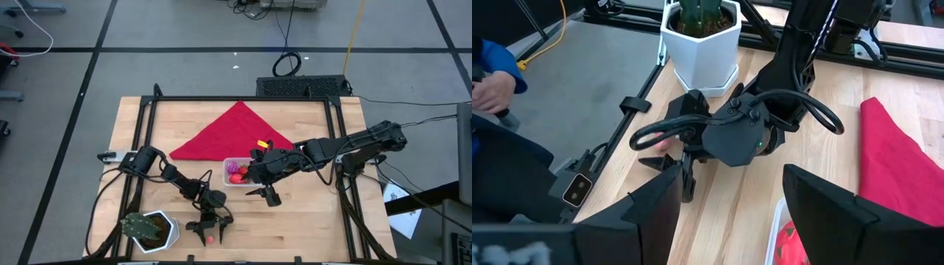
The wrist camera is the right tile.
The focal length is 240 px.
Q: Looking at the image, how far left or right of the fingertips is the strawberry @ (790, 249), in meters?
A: Around 0.086m to the right.
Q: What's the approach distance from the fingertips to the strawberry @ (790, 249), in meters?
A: Close to 0.121m.
